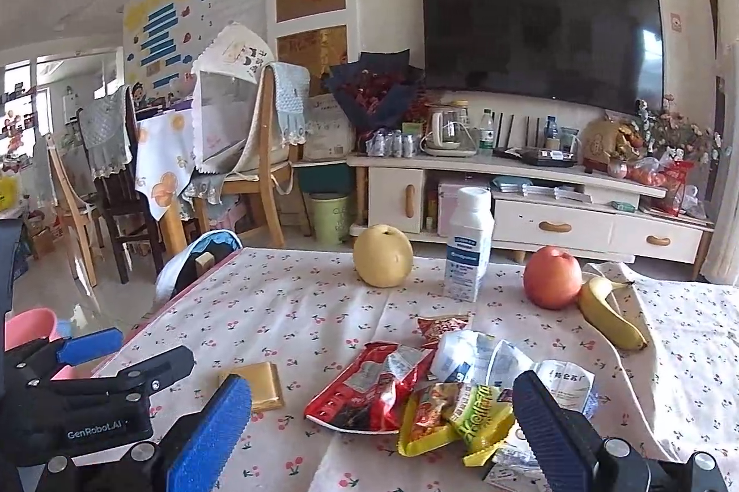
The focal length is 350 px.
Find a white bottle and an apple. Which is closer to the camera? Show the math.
White bottle: at (472, 223), depth ≈ 38.9 cm
Apple: at (383, 253), depth ≈ 44.0 cm
Depths: 38.9 < 44.0
Closer: white bottle
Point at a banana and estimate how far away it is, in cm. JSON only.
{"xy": [598, 312], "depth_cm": 35.5}
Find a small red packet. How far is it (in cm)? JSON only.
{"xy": [365, 402], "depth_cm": 27.4}
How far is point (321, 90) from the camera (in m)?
1.615
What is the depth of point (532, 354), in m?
0.336
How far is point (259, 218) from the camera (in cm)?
203.1
